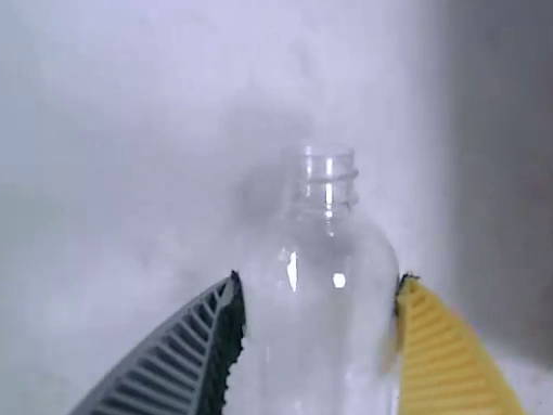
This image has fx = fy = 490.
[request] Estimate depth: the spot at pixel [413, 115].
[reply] 5.0in from the camera.
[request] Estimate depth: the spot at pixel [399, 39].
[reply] 4.9in from the camera.
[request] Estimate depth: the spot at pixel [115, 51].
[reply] 5.1in from the camera.
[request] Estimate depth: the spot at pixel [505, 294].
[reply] 5.5in from the camera.
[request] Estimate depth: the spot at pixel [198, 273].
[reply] 5.7in from the camera.
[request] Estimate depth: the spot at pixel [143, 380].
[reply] 3.6in from the camera.
